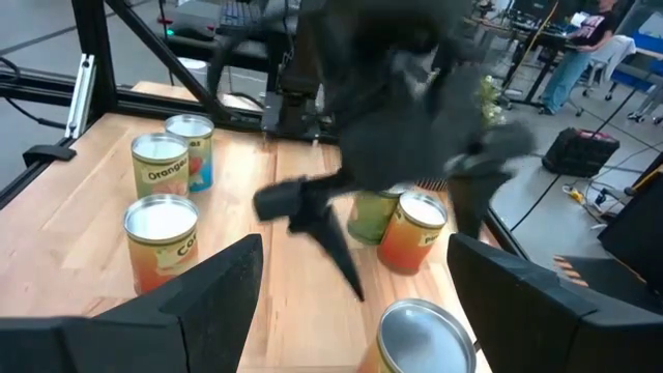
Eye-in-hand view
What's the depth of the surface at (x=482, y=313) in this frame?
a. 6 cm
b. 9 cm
b. 9 cm
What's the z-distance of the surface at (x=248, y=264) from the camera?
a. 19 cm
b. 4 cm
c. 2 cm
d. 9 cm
d. 9 cm
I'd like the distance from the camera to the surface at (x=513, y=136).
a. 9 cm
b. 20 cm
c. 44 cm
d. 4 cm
b. 20 cm
